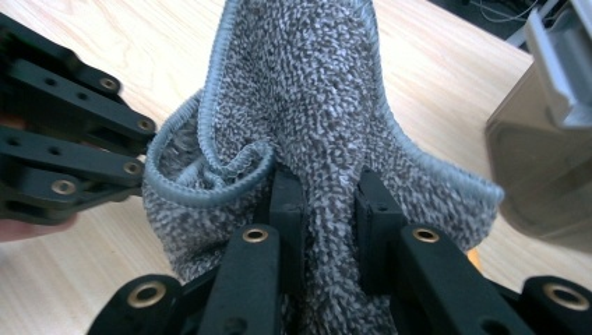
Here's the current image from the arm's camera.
From where this photo was taken, how far away is the grey cloth seen at <314, 90>? In cm, please.
Answer:
Approximately 8.6 centimeters.
Please report the distance between the lens and the spot at pixel <286, 182>. In cm, please.
Answer:
Approximately 8.4 centimeters.
Give me the depth of the spot at pixel <430, 229>. In cm, please.
Answer:
Approximately 7.0 centimeters.
Checking: how far is the spot at pixel <326, 31> from my camera right now? In cm, please.
Answer:
Approximately 9.1 centimeters.
is the spot at pixel <584, 237> more distant from the lens than the spot at pixel <429, 200>
Answer:
Yes.
Camera distance of the spot at pixel <38, 168>? In cm, please.
Answer:
Approximately 9.9 centimeters.
